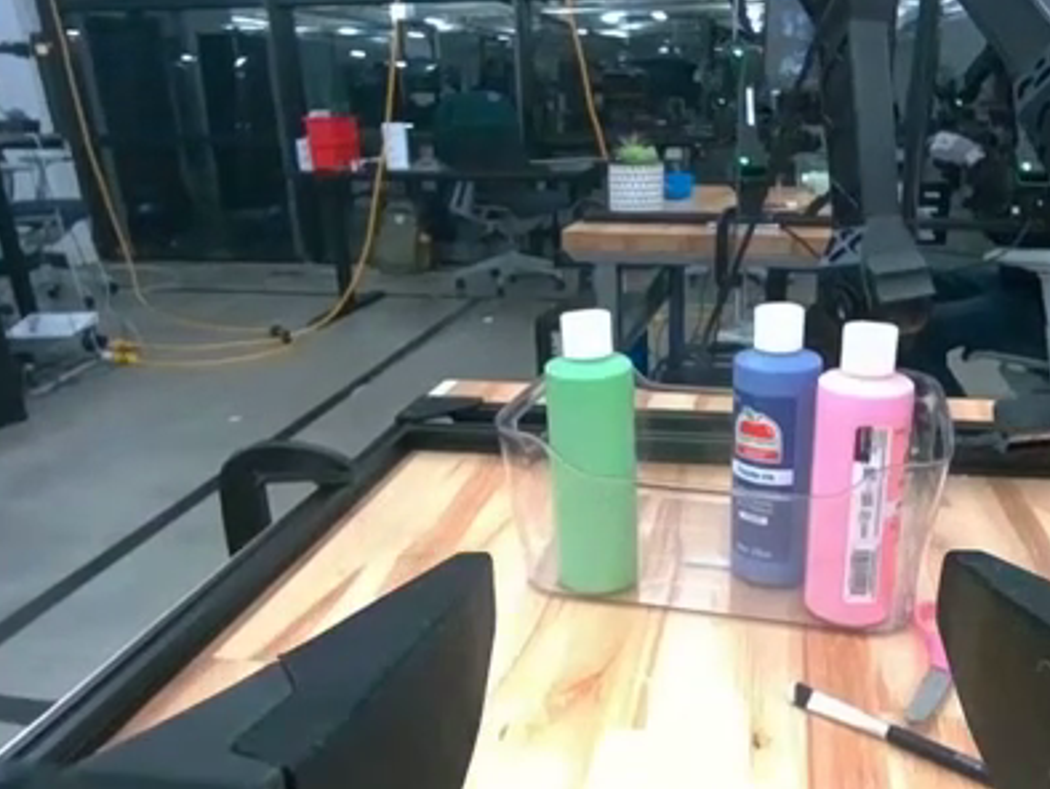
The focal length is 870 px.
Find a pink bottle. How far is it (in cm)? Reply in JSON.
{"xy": [864, 406], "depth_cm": 43.1}
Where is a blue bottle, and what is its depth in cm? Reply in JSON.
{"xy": [774, 374], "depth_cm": 45.8}
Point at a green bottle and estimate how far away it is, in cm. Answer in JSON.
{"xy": [590, 374], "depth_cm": 46.2}
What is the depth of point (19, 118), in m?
3.472
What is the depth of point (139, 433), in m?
3.031
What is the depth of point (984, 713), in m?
0.095
